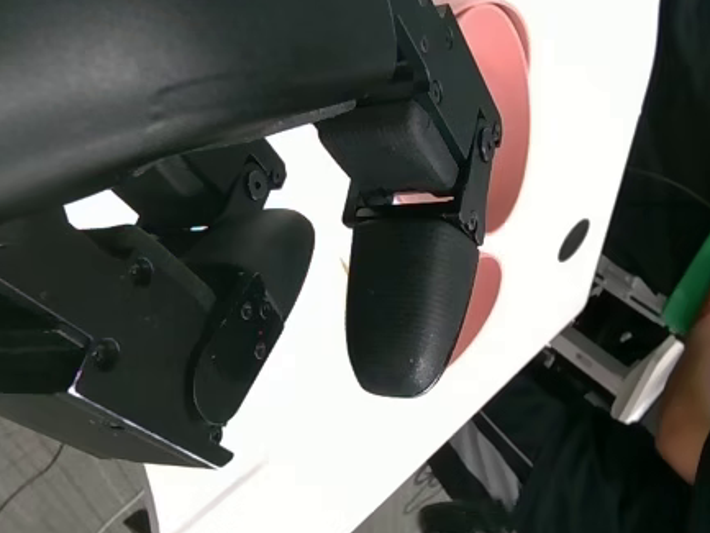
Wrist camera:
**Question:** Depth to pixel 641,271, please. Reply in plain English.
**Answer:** Somewhere near 1162 millimeters.

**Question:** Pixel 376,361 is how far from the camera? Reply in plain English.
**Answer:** About 124 millimeters.

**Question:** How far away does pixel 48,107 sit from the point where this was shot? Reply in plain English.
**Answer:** Around 56 millimeters.

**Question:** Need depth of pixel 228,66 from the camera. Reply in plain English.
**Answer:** Pixel 228,66 sits about 67 millimeters away.

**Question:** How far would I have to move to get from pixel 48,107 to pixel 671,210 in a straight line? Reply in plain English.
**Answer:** My estimate is 1134 millimeters.

